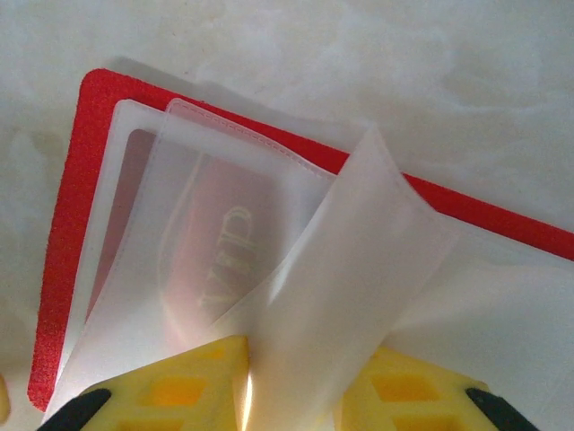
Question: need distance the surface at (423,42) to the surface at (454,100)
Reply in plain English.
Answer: 1.5 cm or so.

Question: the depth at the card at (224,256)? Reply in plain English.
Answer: The card at (224,256) sits about 8.9 cm away.

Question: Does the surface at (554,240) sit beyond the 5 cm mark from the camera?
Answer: yes

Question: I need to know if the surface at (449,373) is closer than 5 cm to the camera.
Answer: no

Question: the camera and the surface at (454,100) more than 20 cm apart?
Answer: no

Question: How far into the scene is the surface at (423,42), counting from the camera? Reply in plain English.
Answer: It's about 8.2 cm away.

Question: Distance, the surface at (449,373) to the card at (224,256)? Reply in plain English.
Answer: Close to 5.6 cm.

